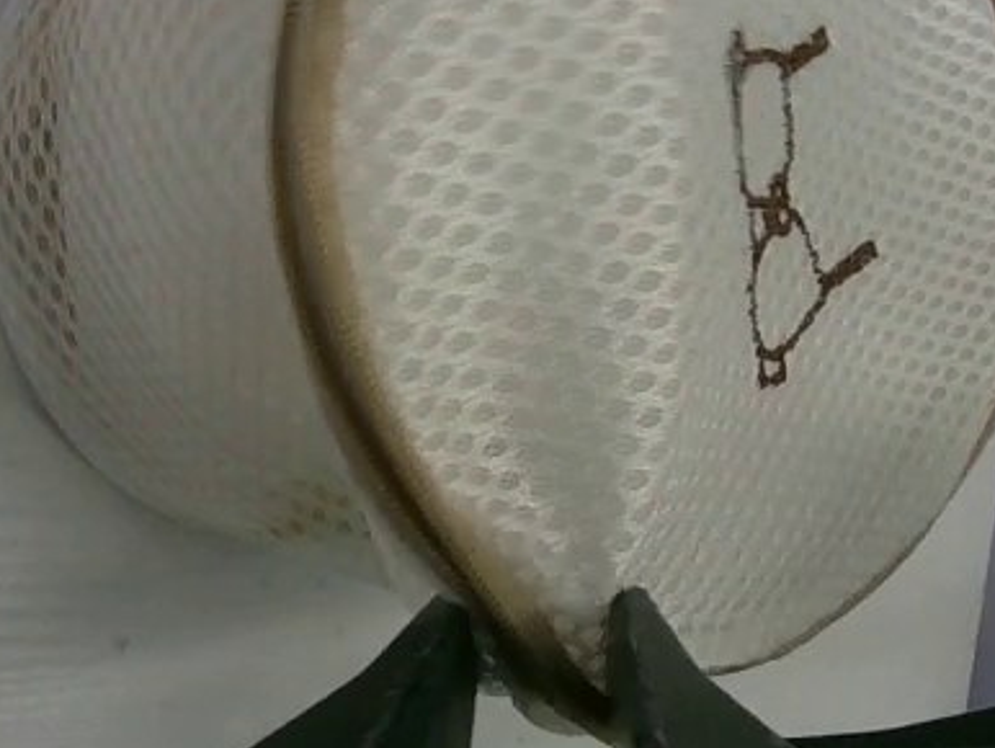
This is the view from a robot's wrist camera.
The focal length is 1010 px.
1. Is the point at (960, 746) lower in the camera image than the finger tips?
Yes
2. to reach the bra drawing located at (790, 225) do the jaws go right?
Yes
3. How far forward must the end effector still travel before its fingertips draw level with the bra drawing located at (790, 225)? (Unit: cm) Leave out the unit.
4.4
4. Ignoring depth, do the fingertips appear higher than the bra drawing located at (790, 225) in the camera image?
No
